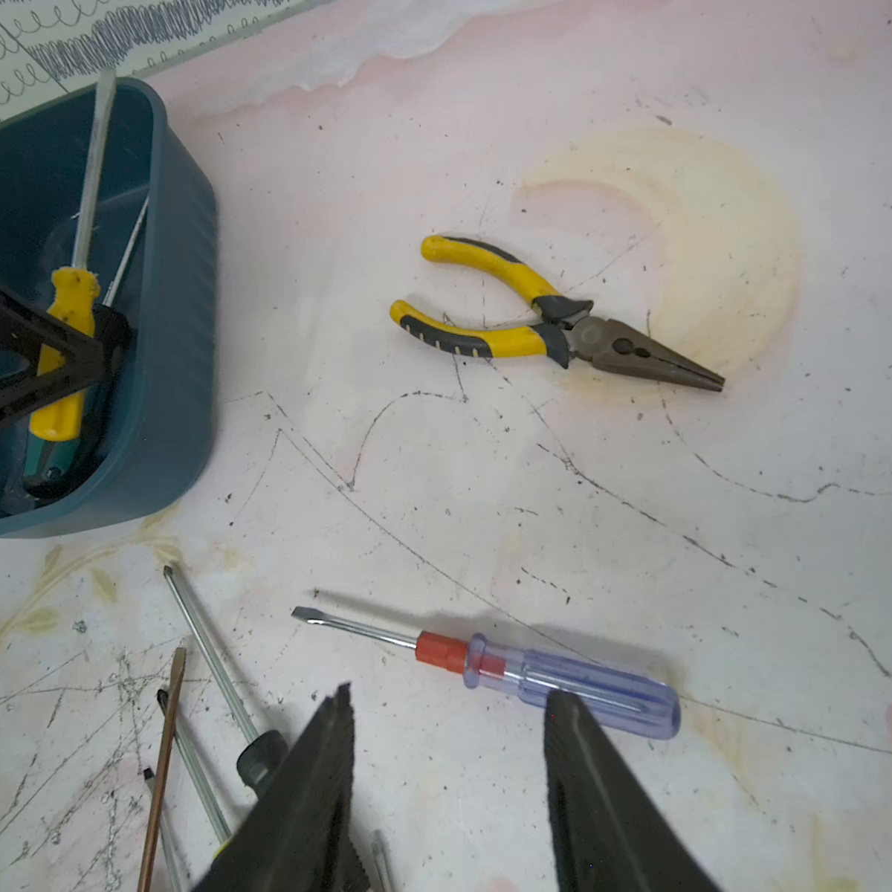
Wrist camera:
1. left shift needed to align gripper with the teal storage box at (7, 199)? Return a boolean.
True
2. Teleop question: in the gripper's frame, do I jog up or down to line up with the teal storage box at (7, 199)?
Up.
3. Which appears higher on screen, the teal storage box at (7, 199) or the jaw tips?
The teal storage box at (7, 199).
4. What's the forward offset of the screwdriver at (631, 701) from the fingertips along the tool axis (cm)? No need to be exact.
About 6 cm.
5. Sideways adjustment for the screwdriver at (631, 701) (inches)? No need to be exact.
3 in to the right.
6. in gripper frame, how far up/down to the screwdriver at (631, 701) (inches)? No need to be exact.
3 in down.
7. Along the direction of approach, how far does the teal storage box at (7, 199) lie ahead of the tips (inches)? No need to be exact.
About 12 in.
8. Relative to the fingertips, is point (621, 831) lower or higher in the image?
Lower.
